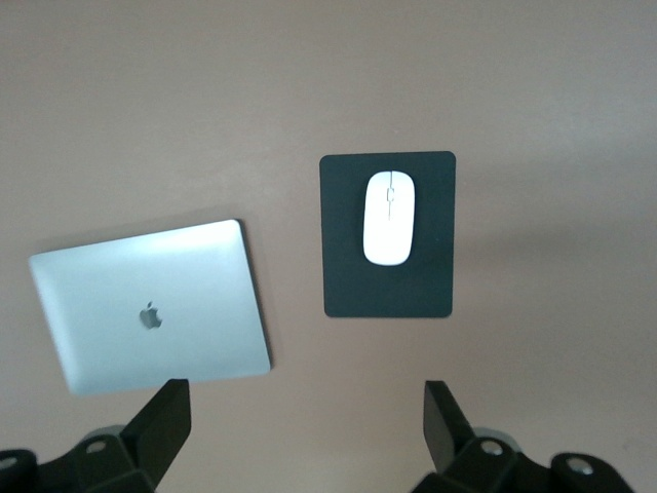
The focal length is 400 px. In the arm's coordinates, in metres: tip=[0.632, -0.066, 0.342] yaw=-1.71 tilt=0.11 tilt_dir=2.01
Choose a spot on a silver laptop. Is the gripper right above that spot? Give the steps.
Silver laptop: pixel (154, 308)
Spot straight below the gripper: (348, 259)
Gap right in the image ≈ -0.263 m
Gap up in the image ≈ -0.065 m
Image right, in the arm's axes = (cos(yaw), sin(yaw)) = (cos(-1.71), sin(-1.71)) = (-0.139, -0.990)
Image up, in the arm's axes = (-sin(yaw), cos(yaw)) = (0.990, -0.139)
Move = gap right * image right + gap up * image up = -0.263 * (-0.139, -0.990) + (-0.065) * (0.990, -0.139) = (-0.028, 0.269) m
Goal = tip + move = (0.632, -0.066) + (-0.028, 0.269) = (0.604, 0.203) m
Distance to move = sqrt((-0.028)^2 + 0.269^2) = 0.270 m
Lined up (within 0.02 m)? 0.270 >= 0.02, so no
